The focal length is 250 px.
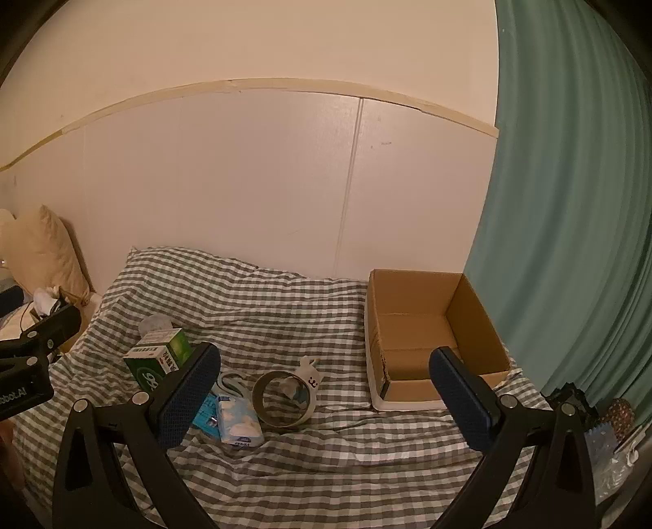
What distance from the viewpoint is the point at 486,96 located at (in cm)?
35.7

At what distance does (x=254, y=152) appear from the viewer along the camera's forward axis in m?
0.452

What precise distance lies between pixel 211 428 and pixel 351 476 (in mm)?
177

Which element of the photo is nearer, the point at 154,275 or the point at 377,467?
the point at 377,467

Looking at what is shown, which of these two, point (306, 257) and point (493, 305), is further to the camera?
point (493, 305)

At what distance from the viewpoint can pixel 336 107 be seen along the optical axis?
40.6 cm

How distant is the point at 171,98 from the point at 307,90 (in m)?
0.316

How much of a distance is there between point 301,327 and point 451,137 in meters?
0.482

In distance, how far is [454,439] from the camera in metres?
0.237

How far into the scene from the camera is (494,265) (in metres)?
0.598

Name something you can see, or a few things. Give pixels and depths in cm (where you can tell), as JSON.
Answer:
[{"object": "teal curtain", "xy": [571, 204]}, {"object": "empty cardboard box", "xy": [432, 338], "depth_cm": 40.6}, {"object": "tape roll", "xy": [283, 403], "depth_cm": 31.1}, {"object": "tissue pack", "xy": [241, 423], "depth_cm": 24.5}]

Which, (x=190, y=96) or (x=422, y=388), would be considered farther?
(x=190, y=96)

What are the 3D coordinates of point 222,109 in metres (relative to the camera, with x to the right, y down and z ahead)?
(-0.208, -0.333, 0.408)

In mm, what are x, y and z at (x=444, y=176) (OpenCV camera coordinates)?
(251, -194, 451)

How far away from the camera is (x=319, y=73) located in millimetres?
374

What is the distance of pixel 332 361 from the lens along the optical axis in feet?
1.264

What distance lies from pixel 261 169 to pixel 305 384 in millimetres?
402

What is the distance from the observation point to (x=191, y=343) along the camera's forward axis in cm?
39.0
